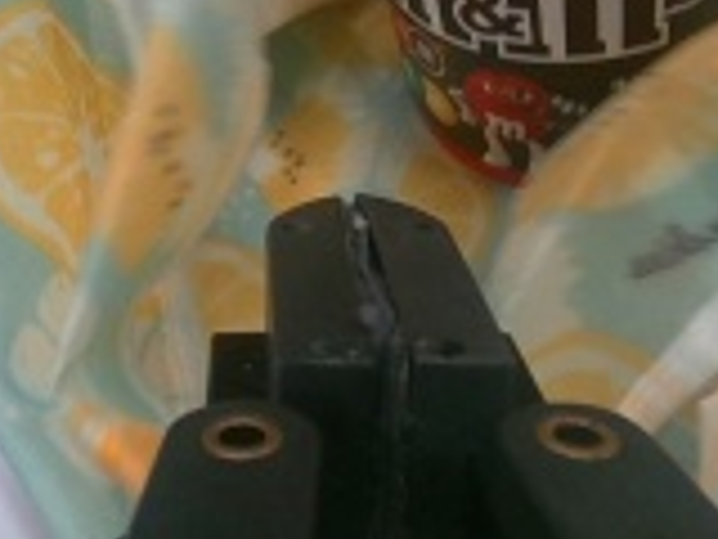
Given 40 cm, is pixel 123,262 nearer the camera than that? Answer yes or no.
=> yes
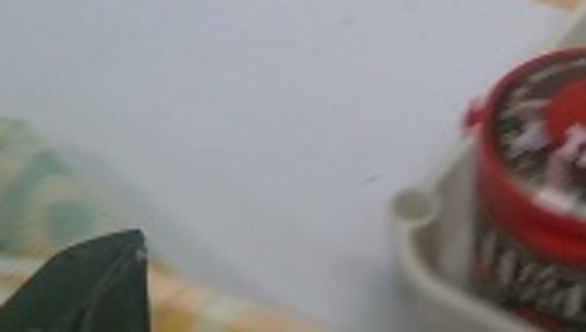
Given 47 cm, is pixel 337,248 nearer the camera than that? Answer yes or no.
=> yes
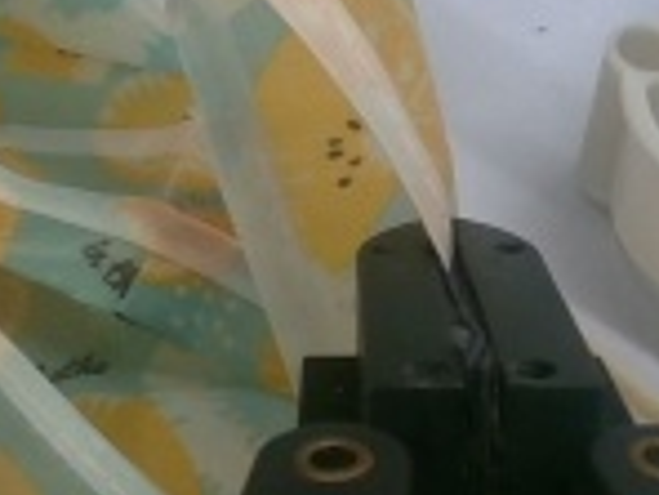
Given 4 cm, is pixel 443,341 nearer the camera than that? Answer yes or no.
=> no
